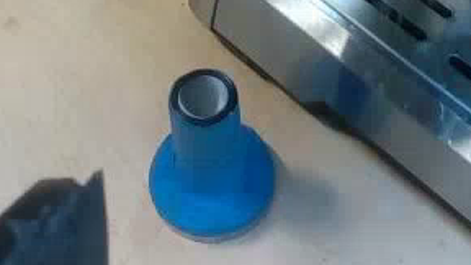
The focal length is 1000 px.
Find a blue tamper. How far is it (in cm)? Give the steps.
Position in the image: (211, 172)
Endpoints: (162, 143), (274, 172)
Size in pixels = sqrt((274 - 162)**2 + (172 - 143)**2) = 116 px
Physical size ~ 4.7 cm
Depth = focal length * physical size / size in pixels = 1000 * 4.7 / 116 = 40.5 cm
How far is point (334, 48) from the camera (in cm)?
39.1
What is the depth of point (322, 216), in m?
0.405
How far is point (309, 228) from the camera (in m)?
0.402
